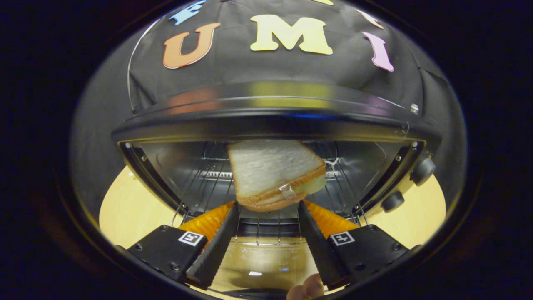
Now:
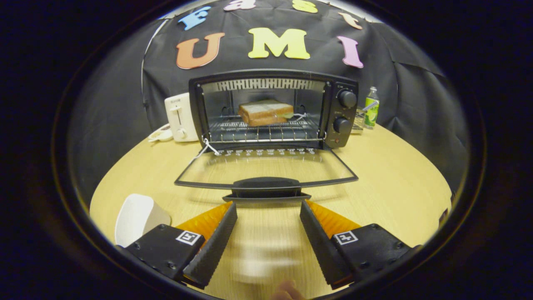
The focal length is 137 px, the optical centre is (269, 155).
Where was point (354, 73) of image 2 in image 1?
[382, 77]
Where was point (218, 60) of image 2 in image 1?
[211, 55]
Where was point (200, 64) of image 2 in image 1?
[190, 61]
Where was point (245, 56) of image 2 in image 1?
[246, 48]
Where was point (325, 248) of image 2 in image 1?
on the gripper
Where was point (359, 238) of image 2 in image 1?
on the gripper
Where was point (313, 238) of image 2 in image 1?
on the gripper
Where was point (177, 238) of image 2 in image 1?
on the gripper
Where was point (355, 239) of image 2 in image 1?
on the gripper
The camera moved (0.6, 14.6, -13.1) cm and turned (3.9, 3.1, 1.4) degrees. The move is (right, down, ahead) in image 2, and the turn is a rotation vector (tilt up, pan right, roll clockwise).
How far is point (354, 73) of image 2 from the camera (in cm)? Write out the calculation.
Same point in image 1: (382, 77)
Lens distortion: too large to triangulate
Estimated depth ≈ 55.3 cm
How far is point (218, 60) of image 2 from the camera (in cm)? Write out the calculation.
Same point in image 1: (211, 55)
Lens distortion: too large to triangulate
Estimated depth ≈ 52.3 cm
